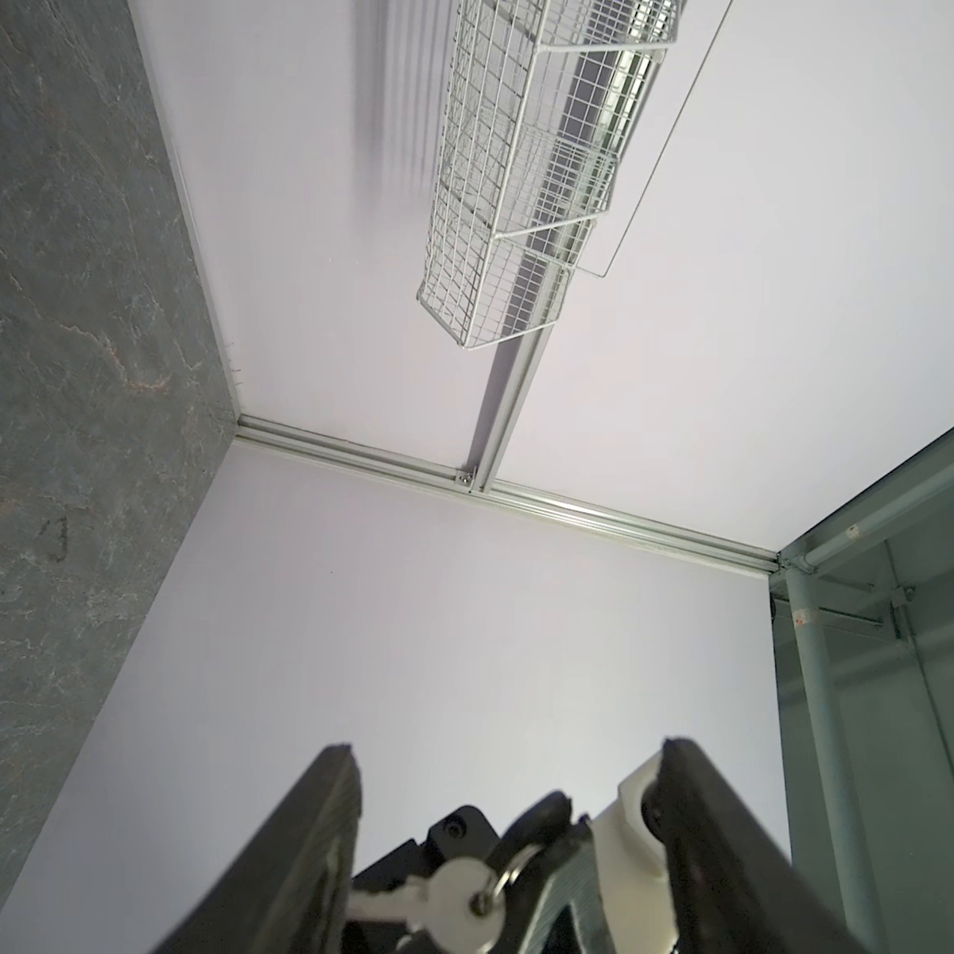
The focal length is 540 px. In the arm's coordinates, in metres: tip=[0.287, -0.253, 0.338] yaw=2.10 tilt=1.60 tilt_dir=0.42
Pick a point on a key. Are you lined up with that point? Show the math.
Key: at (461, 897)
Where the gripper would land if it went straight down: left of the picture
Gap right in the picture ≈ -0.026 m (measured parallel to the ground, though from here the point appears right of the landing spot)
Gap up in the picture ≈ 0.007 m
Picture right, in the arm's axes = (cos(yaw), sin(yaw)) = (cos(2.10), sin(2.10)) = (-0.505, 0.863)
Picture up, in the arm's axes = (-sin(yaw), cos(yaw)) = (-0.863, -0.505)
Move = gap right × picture right + gap up × picture up = -0.026 × (-0.505, 0.863) + 0.007 × (-0.863, -0.505) = (0.007, -0.026) m
Target = tip + move = (0.287, -0.253) + (0.007, -0.026) = (0.294, -0.279) m
Length of the move = √(0.007² + (-0.026)²) = 0.027 m
Lined up (within 0.02 m)? 0.027 ≥ 0.02, so no
